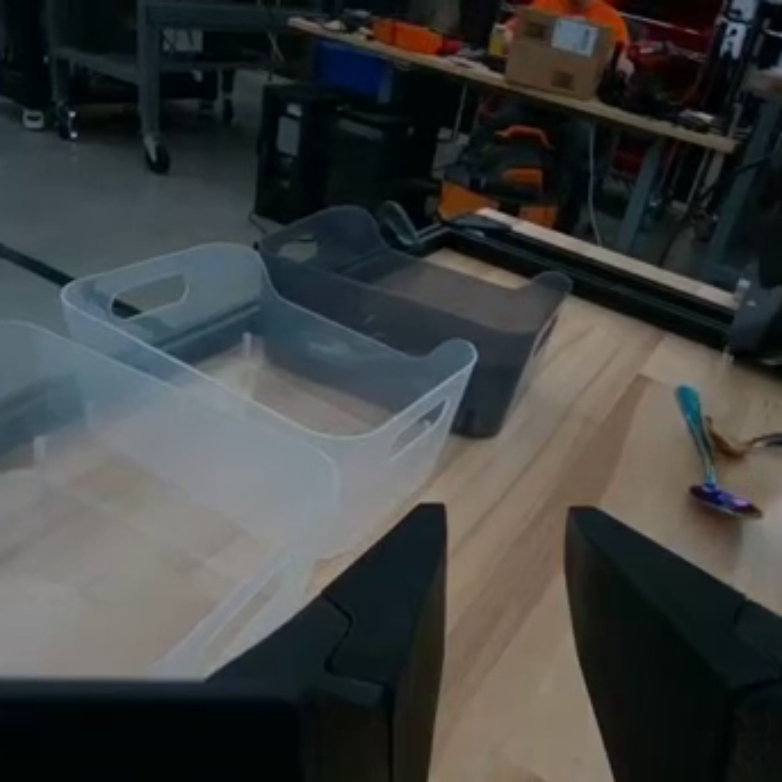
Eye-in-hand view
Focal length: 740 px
How far is the iridescent blue utensil seen at (732,504) from the end of the gripper fingers, in centimetres? Format: JSON Answer: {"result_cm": 39.0}
